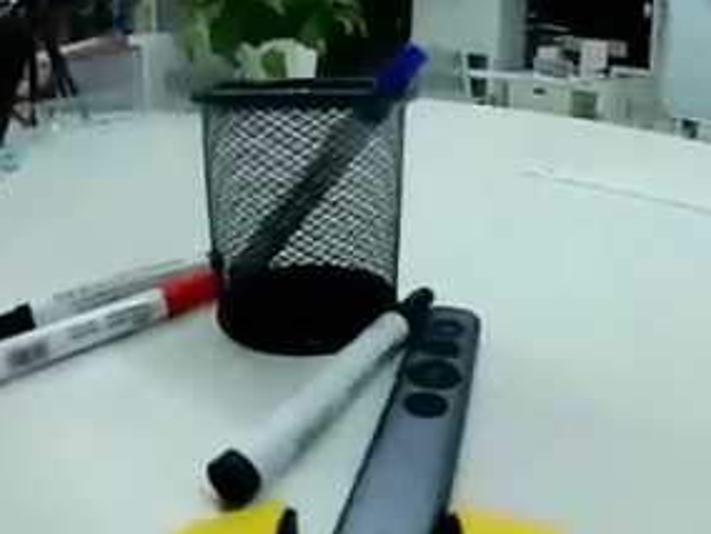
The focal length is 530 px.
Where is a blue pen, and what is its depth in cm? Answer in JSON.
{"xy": [344, 139], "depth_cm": 17.0}
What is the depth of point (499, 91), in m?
3.559
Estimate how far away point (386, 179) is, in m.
0.188
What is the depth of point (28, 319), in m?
0.195
